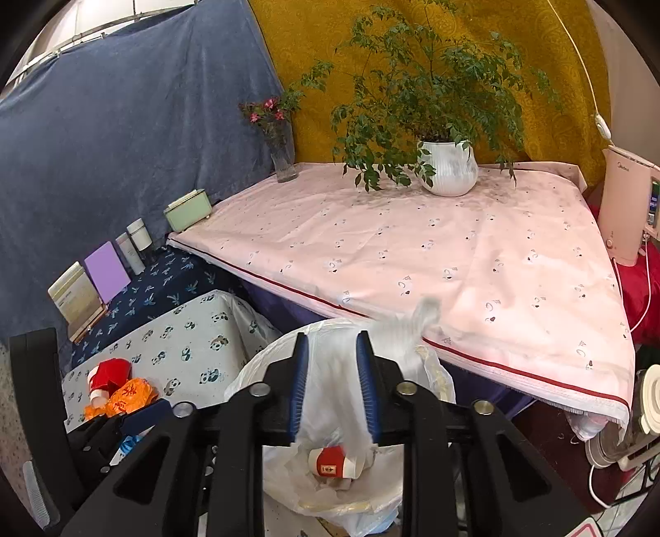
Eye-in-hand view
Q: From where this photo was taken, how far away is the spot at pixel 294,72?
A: Approx. 0.78m.
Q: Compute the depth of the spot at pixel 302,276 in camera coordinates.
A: Approx. 0.41m.
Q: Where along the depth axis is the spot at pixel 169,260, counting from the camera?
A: Approx. 0.89m.
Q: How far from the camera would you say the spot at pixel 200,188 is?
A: Approx. 1.02m.
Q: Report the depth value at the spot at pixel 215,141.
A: Approx. 0.96m.
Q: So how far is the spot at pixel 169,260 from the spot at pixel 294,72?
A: Approx. 0.92m.
